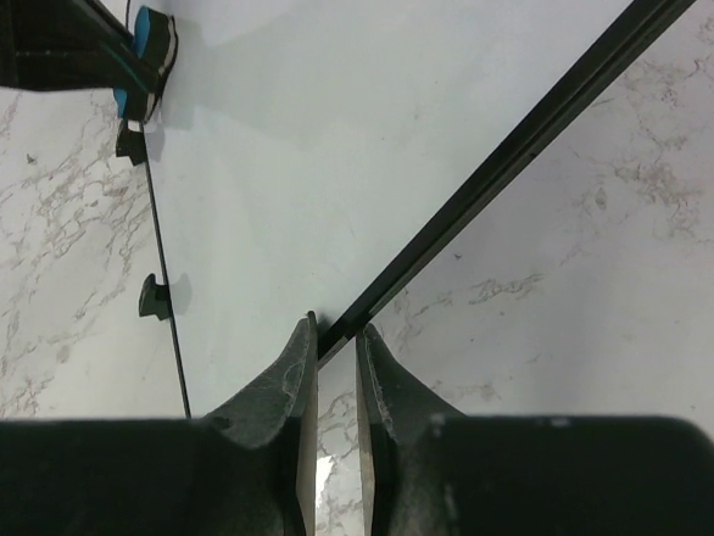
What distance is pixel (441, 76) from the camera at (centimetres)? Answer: I'd say 11.5 cm.
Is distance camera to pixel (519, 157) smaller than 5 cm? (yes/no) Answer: No
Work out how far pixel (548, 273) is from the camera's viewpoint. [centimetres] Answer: About 25.3 cm from the camera.
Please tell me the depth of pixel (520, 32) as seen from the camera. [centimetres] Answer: Roughly 9.6 cm from the viewpoint.
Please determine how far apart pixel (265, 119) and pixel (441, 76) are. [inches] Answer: Straight line: 4.1 in.
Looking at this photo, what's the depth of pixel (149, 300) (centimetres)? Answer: 29.5 cm.
